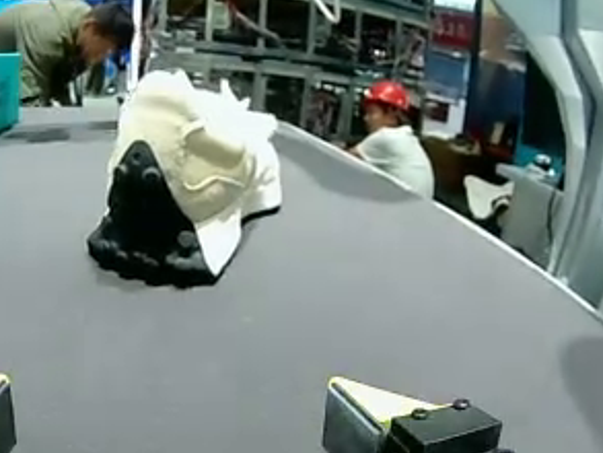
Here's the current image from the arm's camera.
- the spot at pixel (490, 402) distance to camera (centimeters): 19.8
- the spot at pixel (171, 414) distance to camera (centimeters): 15.8
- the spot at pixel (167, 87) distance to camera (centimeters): 23.0
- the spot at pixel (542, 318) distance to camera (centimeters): 29.5
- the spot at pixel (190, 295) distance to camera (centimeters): 24.8
